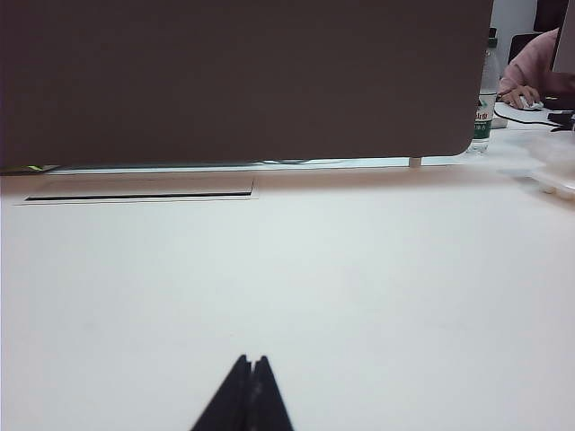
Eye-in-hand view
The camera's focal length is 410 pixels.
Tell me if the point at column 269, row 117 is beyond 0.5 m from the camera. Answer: yes
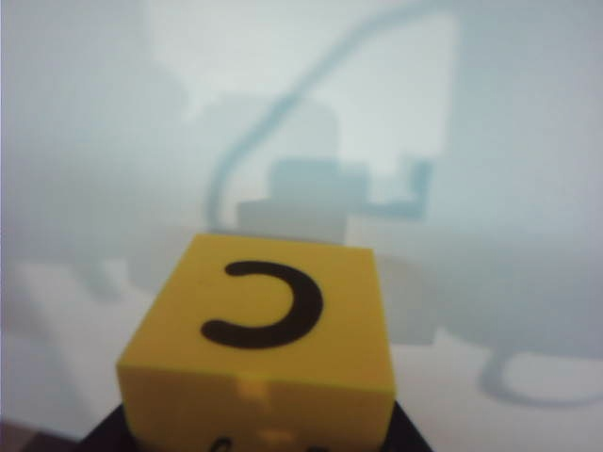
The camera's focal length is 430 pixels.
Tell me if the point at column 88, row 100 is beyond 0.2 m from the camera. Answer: no
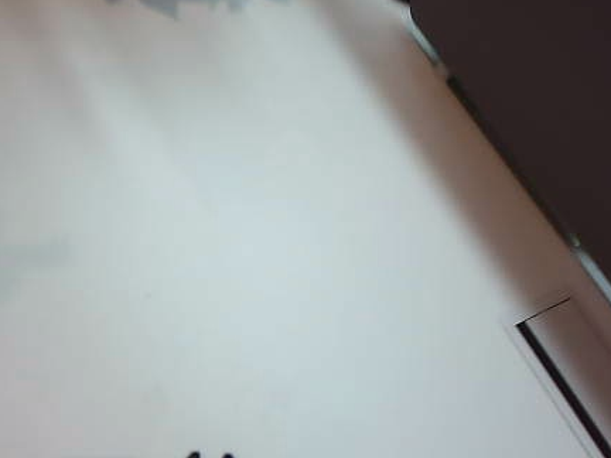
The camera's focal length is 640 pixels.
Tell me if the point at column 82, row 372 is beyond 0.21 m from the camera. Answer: yes
